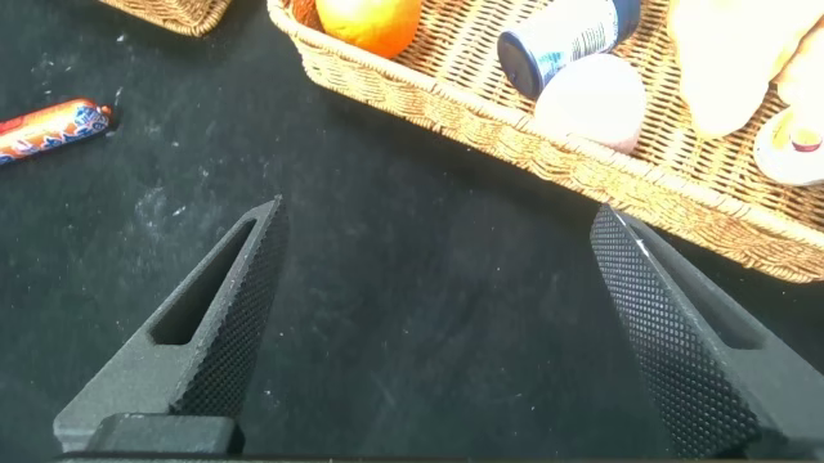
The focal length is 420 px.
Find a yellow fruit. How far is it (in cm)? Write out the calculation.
Location: (374, 25)
Edges: (325, 28), (416, 28)
Size in the image = 416 - 325 = 91 px
True size ~ 6.2 cm
Depth = focal length * true size / size in the image = 420 * 6.2 / 91 = 28.6 cm
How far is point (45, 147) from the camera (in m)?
0.342
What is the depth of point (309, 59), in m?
0.311
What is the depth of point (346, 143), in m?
0.322
